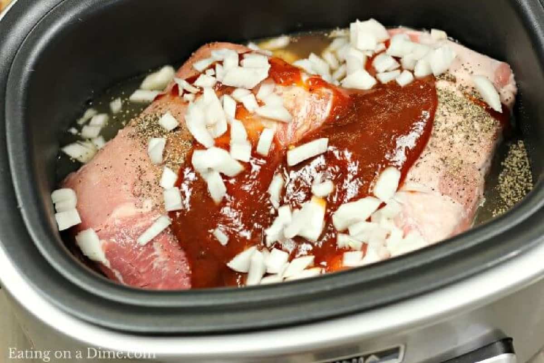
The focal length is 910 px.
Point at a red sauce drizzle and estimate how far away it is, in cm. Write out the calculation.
Location: (344, 162)
Edges: (185, 251), (433, 89)
Size in the image = sqrt((433 - 185)^2 + (251 - 89)^2) = 296 px
Real size ≈ 16.0 cm
Depth = focal length * real size / size in the image = 910 * 16.0 / 296 = 49.2 cm
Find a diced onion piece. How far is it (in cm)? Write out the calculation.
Location: (245, 76)
Edges: (223, 79), (267, 73)
Size in the image = sqrt((267 - 223)^2 + (79 - 73)^2) = 44 px
Real size ≈ 2.5 cm
Depth = focal length * real size / size in the image = 910 * 2.5 / 44 = 51.7 cm
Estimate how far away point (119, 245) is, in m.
0.486
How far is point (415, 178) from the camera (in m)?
0.493
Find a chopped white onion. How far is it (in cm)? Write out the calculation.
Location: (354, 212)
Edges: (332, 223), (379, 199)
Size in the image = sqrt((379 - 332)^2 + (223 - 199)^2) = 53 px
Real size ≈ 2.7 cm
Depth = focal length * real size / size in the image = 910 * 2.7 / 53 = 46.4 cm
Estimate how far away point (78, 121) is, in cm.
56.6
